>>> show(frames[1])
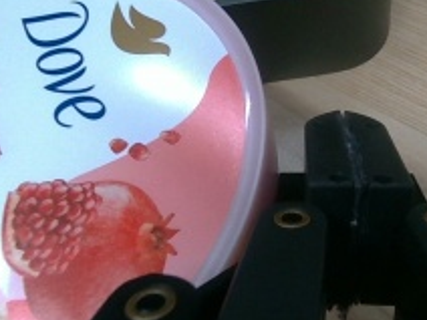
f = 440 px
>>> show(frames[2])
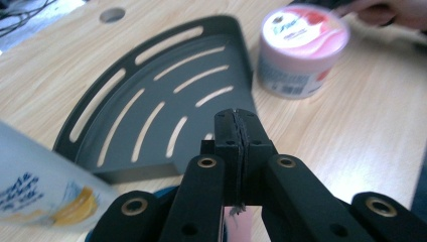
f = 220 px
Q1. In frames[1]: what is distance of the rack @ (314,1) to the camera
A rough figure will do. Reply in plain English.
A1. Measured from the camera, the rack @ (314,1) is 13 centimeters away.

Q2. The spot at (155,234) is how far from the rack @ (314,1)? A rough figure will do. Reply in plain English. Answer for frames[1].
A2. Between the rack @ (314,1) and the spot at (155,234), the distance is 9 centimeters.

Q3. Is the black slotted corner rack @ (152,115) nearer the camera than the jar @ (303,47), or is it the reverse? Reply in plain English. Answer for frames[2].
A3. Comparing the black slotted corner rack @ (152,115) and the jar @ (303,47), the smaller distance from the camera belongs to the jar.

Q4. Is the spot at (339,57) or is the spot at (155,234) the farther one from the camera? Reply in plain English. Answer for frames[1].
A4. Comparing how far the spot at (339,57) and the spot at (155,234) are from the camera, the farther is the spot at (339,57).

